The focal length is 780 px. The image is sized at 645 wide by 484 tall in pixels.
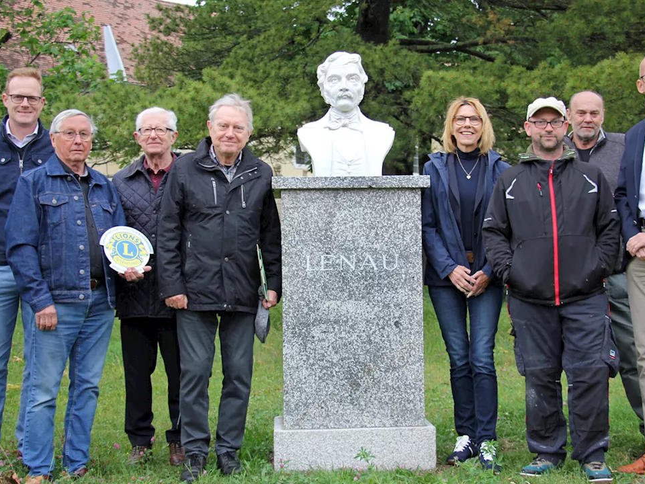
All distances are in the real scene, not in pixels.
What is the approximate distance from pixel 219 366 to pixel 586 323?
5.51m

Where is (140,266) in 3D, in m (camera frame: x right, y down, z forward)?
(-0.94, 0.13, 4.09)

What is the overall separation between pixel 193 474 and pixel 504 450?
194cm

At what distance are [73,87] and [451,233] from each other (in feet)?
27.5

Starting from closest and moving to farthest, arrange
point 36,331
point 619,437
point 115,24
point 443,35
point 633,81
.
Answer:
point 36,331, point 619,437, point 633,81, point 443,35, point 115,24

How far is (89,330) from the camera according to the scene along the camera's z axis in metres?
4.16

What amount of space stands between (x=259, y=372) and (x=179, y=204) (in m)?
4.48

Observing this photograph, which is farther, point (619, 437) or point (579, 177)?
point (619, 437)

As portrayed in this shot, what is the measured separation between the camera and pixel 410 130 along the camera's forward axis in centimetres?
1133

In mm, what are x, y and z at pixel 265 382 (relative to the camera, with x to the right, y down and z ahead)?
(-563, 1399, 7817)

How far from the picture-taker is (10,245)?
393cm

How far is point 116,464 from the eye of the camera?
4.35 m

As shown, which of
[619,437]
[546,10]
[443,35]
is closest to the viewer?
[619,437]

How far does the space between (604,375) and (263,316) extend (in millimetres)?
1817

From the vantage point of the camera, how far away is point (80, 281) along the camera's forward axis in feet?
13.2

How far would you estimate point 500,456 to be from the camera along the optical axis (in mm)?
4169

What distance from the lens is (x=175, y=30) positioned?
41.8 feet

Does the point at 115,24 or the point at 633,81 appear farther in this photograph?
the point at 115,24

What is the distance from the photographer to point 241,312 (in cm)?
422

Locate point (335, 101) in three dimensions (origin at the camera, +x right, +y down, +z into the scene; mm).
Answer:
(77, -820, 4586)

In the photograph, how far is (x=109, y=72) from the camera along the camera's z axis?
24339mm

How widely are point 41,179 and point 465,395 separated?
2570 millimetres
